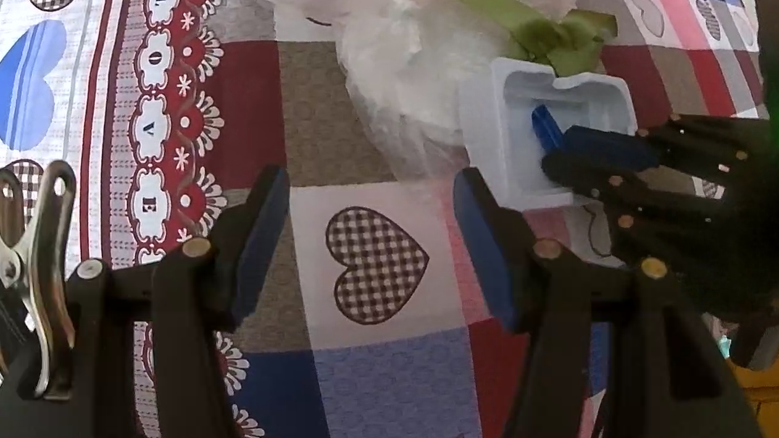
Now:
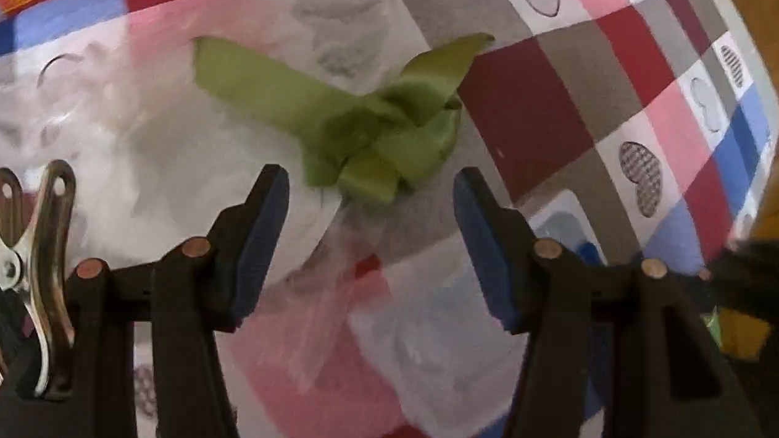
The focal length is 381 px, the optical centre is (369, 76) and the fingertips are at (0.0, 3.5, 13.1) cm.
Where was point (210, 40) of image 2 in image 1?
out of view
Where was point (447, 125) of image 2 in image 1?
[592, 54]
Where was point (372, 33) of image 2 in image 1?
[552, 4]
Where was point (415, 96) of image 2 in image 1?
[577, 30]
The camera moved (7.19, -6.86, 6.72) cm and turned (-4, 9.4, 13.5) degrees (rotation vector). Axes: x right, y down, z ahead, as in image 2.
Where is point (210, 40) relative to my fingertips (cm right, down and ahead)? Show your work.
Same point in image 1: out of view, so can't triangulate
Estimated depth ≈ 15.3 cm
Right of the camera ≈ -6.8 cm
Down from the camera ≈ -1.5 cm
From the fingertips = (right, down, depth) − fingertips = (-6.8, -1.5, 15.3) − (0.0, 3.5, 13.1) = (-6.8, -5.0, 2.2) cm
If I closed now, would that point be between the fingertips? no
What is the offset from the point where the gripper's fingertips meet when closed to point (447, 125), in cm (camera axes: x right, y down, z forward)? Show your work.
Same point in image 1: (592, 54)
Lens distortion: too large to triangulate
Estimated depth ≈ 16.5 cm
Right of the camera = (x − centre x) × depth ÷ focal length = (447 − 369) × 16.5 ÷ 381 = 3.4 cm
Down from the camera = (y − centre y) × depth ÷ focal length = (125 − 76) × 16.5 ÷ 381 = 2.1 cm
From the fingertips = (right, down, depth) − fingertips = (3.4, 2.1, 16.5) − (0.0, 3.5, 13.1) = (3.4, -1.4, 3.4) cm
If I closed now, would that point be between the fingertips? no
